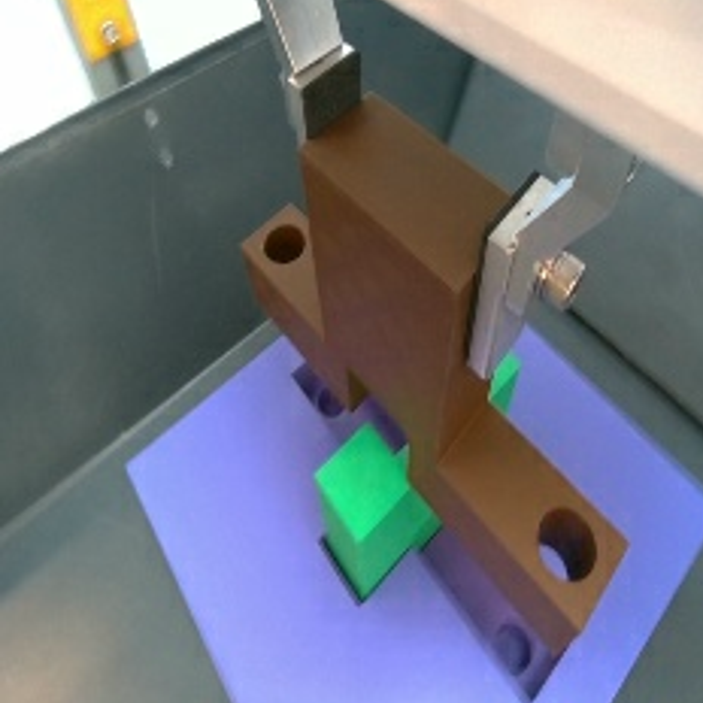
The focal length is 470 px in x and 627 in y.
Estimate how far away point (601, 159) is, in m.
0.09
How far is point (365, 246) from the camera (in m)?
0.13
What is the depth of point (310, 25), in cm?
12.6
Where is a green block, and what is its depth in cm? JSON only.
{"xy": [371, 495], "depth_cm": 19.5}
